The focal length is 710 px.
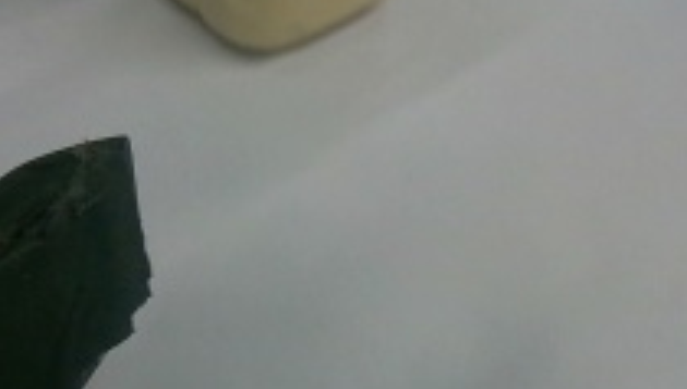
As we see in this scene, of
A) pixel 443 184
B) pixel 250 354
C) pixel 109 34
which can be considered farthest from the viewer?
pixel 109 34

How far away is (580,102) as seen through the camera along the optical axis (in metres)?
0.274

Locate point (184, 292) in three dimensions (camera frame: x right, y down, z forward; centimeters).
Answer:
(-4.4, 2.8, 21.1)

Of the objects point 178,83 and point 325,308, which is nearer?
point 325,308

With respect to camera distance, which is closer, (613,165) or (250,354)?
(250,354)

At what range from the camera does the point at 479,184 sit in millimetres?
244

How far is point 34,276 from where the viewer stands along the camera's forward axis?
7.0 cm

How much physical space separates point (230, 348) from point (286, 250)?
0.114 feet

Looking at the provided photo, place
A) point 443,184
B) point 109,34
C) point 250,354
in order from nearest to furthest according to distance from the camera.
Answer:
point 250,354, point 443,184, point 109,34

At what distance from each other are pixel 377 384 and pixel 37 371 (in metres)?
0.138

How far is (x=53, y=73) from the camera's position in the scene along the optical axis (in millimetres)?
256

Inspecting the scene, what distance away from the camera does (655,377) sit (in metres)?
0.207

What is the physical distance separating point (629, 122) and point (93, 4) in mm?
214

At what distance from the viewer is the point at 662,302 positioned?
8.76 inches

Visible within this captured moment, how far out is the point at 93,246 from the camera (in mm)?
78

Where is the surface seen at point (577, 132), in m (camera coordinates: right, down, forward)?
(0.090, -0.024, 0.264)

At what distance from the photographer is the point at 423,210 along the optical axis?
0.774 ft

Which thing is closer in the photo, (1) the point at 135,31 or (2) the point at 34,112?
(2) the point at 34,112

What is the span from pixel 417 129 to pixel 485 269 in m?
0.060

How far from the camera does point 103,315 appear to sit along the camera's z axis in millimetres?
80

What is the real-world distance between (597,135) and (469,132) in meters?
0.051

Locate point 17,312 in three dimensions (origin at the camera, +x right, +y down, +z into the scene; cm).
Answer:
(-2.9, 1.0, 6.9)

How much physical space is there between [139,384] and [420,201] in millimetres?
101
